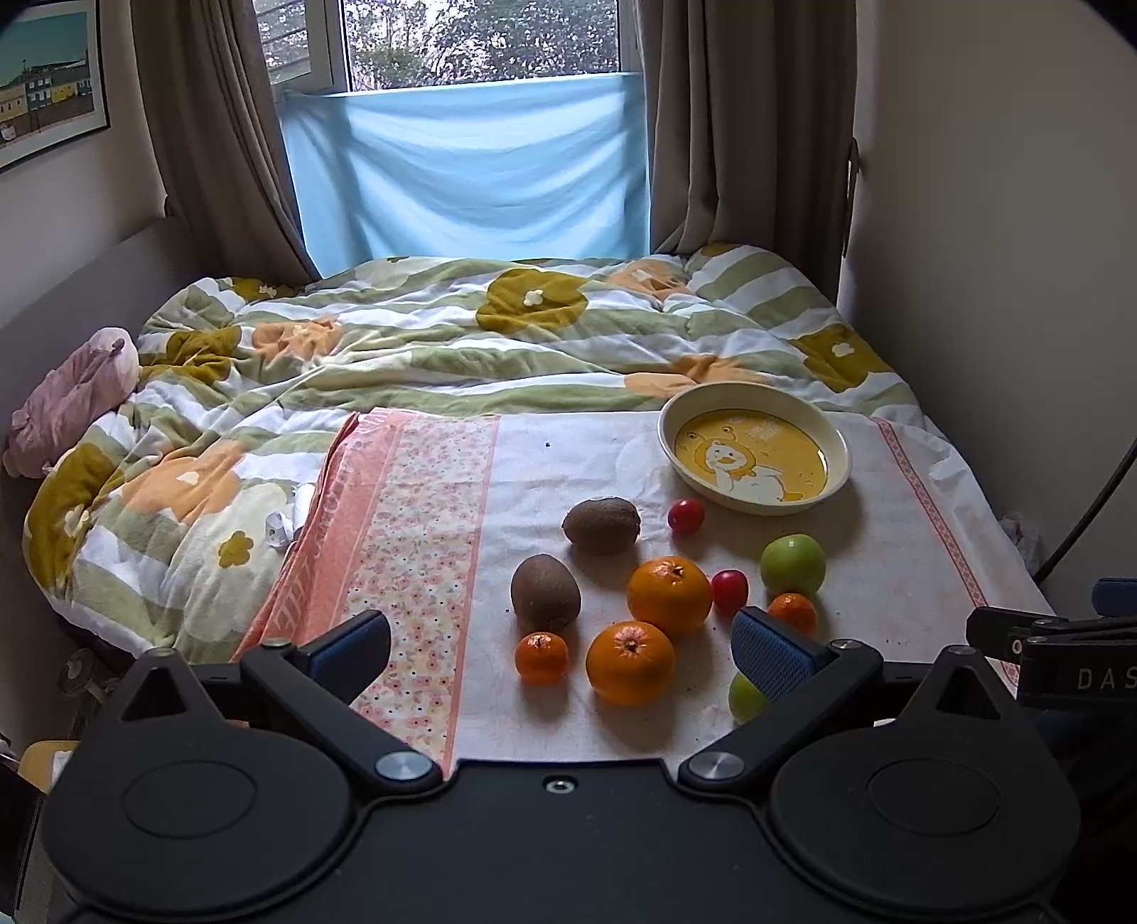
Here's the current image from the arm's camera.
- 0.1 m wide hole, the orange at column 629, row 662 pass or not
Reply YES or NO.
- YES
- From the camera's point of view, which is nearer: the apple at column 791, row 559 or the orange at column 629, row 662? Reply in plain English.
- Should be the orange.
